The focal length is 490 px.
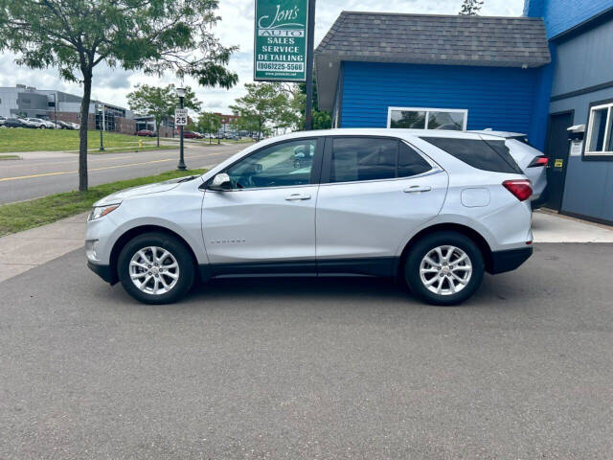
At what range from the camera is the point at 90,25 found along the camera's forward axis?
10297 mm

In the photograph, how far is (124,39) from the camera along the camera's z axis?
11078 millimetres

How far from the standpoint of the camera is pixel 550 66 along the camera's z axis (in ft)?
40.5

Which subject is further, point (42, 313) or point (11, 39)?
point (11, 39)

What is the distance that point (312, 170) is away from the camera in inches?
200

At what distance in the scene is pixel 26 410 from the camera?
119 inches

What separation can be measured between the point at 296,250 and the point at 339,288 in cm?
99

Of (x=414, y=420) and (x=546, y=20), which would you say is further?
(x=546, y=20)

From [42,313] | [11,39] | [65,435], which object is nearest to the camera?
[65,435]

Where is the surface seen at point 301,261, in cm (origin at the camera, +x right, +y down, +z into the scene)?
(-5, 32, 498)

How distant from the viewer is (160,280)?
5035 mm

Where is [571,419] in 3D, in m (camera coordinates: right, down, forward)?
(1.59, 1.13, 2.95)

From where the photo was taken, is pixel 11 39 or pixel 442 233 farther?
pixel 11 39

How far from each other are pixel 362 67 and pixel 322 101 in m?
12.2

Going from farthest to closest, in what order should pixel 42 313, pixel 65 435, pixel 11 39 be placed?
pixel 11 39 → pixel 42 313 → pixel 65 435

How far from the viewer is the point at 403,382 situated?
3414 mm

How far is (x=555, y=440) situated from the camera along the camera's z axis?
273 cm

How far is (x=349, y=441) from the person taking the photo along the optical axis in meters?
2.72

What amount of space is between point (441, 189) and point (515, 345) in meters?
1.66

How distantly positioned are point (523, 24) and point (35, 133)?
52.4m

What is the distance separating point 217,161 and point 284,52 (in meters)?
24.8

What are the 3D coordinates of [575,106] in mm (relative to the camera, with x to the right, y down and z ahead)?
(6188, -2835, 11328)

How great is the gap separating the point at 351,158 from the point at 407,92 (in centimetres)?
847
